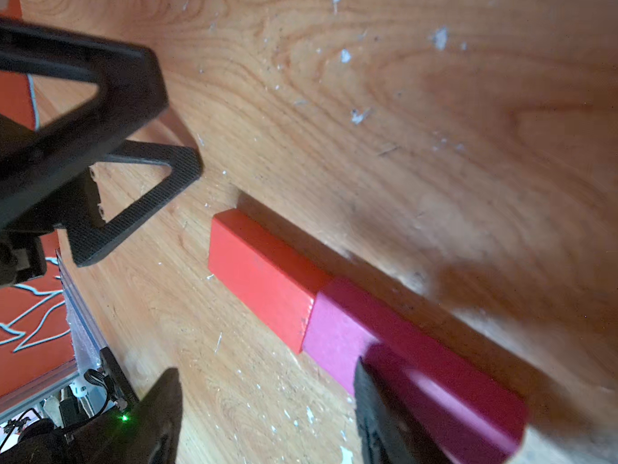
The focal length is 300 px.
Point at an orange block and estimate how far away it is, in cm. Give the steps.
Pixel: (255, 263)
Endpoints: (243, 302), (287, 244)
Size in the image = √((287 - 243)² + (302 - 244)²) = 73 px
True size ≈ 3.3 cm
Depth = focal length × true size / size in the image = 300 × 3.3 / 73 = 13.6 cm
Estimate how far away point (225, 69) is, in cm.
13.9
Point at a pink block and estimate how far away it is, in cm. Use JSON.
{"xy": [473, 416], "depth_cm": 7.7}
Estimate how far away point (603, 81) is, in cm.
6.2
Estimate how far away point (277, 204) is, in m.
0.13
